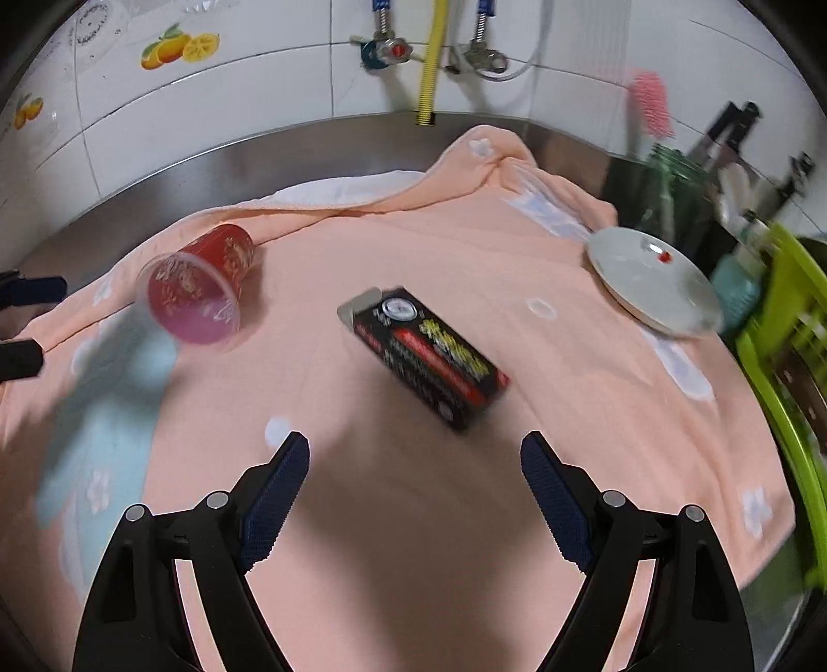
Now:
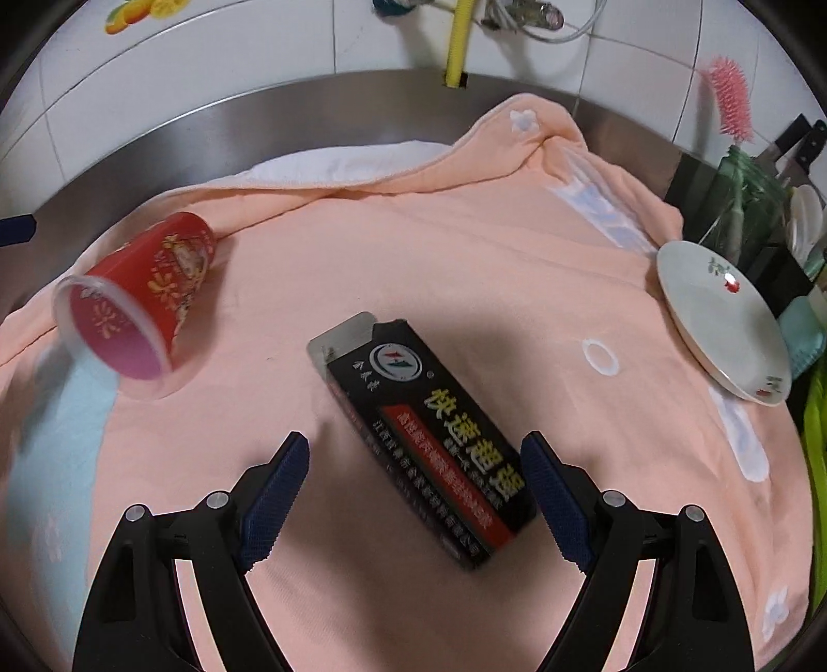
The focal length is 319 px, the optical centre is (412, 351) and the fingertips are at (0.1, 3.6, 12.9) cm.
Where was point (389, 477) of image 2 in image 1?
[399, 376]
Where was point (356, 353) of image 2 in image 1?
[373, 306]
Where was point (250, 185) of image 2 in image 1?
[275, 206]
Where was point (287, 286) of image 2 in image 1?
[315, 276]
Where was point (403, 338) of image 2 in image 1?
[403, 296]
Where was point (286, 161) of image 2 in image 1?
[299, 188]
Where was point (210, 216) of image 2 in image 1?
[247, 229]
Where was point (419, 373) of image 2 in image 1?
[414, 313]
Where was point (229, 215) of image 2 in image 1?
[259, 230]
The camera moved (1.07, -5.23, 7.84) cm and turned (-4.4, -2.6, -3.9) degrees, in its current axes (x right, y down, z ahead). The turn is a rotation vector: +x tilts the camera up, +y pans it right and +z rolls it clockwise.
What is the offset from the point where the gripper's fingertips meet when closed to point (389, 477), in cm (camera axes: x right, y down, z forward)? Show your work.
Same point in image 1: (399, 376)
Lens distortion: small
With the camera's turn undone = (399, 376) rotated by (4.4, 2.6, 3.9) degrees = (413, 351)
Parallax in y = 351 - 477 = -126 px
Pixels from centre = 351 - 351 = 0 px
Depth = (focal length * move down - pixels from centre * move ahead) / parallax = (319 * (-5.23) - 0 * 7.84) / (-126) = (-1668.37 - 0) / (-126) = -1668.37 / (-126) = 13.2 cm
Right of the camera: about -1.0 cm
Down from the camera: about 5.6 cm
From the fingertips = (right, down, depth) - fingertips = (-1.0, 5.6, 13.2) - (0.1, 3.6, 12.9) = (-1.1, 2.0, 0.3) cm
Between the fingers? no
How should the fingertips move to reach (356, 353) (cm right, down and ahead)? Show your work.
Same point in image 1: (373, 306)
Lens distortion: small
With the camera's turn undone = (373, 306) rotated by (4.4, 2.6, 3.9) degrees = (391, 279)
Parallax in y = 279 - 353 = -74 px
Pixels from centre = 279 - 351 = -72 px
Depth = (focal length * move down - pixels from centre * move ahead) / parallax = (319 * (-5.23) - (-72) * 7.84) / (-74) = (-1668.37 - (-564.48)) / (-74) = -1103.89 / (-74) = 14.9 cm
Right of the camera = (x - centre x) * depth / focal length = (356 - 412) * 14.9 / 319 = -2.6 cm
Down from the camera = (y - centre y) * depth / focal length = (353 - 351) * 14.9 / 319 = 0.1 cm
From the fingertips = (right, down, depth) - fingertips = (-2.6, 0.1, 14.9) - (0.1, 3.6, 12.9) = (-2.7, -3.5, 2.0) cm
Between the fingers? no
